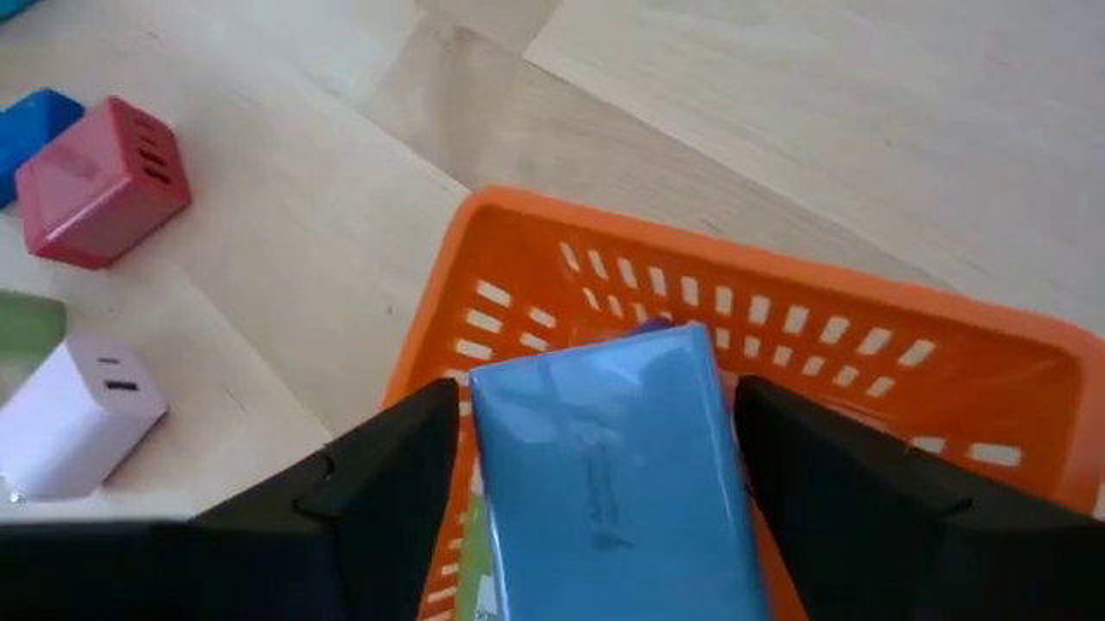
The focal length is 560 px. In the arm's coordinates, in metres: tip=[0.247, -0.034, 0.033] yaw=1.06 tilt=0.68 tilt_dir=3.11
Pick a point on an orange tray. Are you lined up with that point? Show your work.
Orange tray: at (964, 373)
Going straight down, the gripper lands at: (604, 404)
Offset right in the picture ≈ 0.064 m
Offset up in the picture ≈ 0.005 m
Picture right, in the arm's axes = (cos(yaw), sin(yaw)) = (cos(1.06), sin(1.06)) = (0.489, 0.872)
Picture up, in the arm's axes = (-sin(yaw), cos(yaw)) = (-0.872, 0.489)
Move = offset right × picture right + offset up × picture up = 0.064 × (0.489, 0.872) + 0.005 × (-0.872, 0.489) = (0.027, 0.058) m
Target = tip + move = (0.247, -0.034) + (0.027, 0.058) = (0.274, 0.024) m
Distance to move = √(0.027² + 0.058²) = 0.064 m
Lined up (within 0.02 m)? 0.064 ≥ 0.02, so no
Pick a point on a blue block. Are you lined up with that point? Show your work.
Blue block: at (44, 112)
Going straight down, the gripper lands at: (604, 404)
Offset right in the picture ≈ -0.265 m
Offset up in the picture ≈ 0.136 m
Picture right, in the arm's axes = (cos(yaw), sin(yaw)) = (cos(1.06), sin(1.06)) = (0.489, 0.872)
Picture up, in the arm's axes = (-sin(yaw), cos(yaw)) = (-0.872, 0.489)
Move = offset right × picture right + offset up × picture up = -0.265 × (0.489, 0.872) + 0.136 × (-0.872, 0.489) = (-0.248, -0.165) m
Target = tip + move = (0.247, -0.034) + (-0.248, -0.165) = (-0.001, -0.199) m
Distance to move = √((-0.248)² + (-0.165)²) = 0.298 m
Lined up (within 0.02 m)? 0.298 ≥ 0.02, so no
